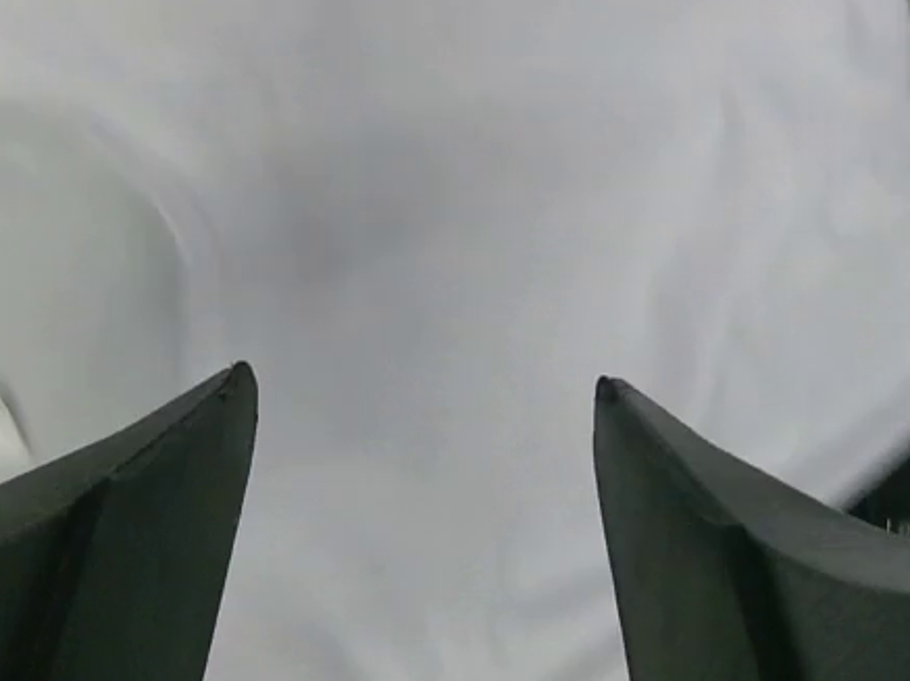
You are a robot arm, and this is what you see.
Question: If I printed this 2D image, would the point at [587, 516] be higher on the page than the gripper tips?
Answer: No.

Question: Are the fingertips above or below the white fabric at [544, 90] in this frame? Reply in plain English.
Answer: The fingertips appear below the white fabric at [544, 90] in the frame.

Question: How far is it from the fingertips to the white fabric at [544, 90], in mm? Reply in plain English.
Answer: I'd put it at 190mm.

